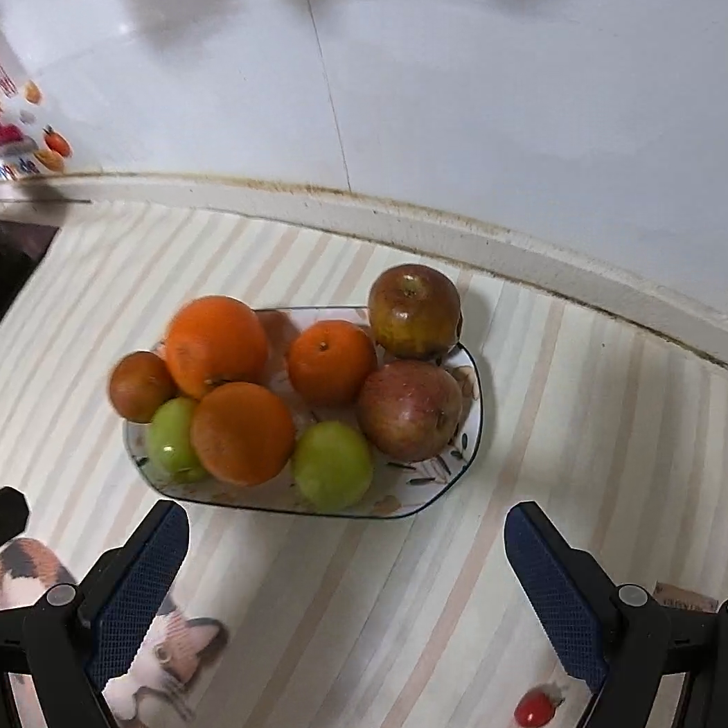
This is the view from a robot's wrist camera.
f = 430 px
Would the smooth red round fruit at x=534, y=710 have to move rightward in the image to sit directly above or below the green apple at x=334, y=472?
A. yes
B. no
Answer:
B
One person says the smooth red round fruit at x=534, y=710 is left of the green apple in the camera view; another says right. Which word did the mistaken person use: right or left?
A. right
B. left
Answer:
B
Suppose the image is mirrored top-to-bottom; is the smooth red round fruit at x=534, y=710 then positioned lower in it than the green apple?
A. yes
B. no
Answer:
B
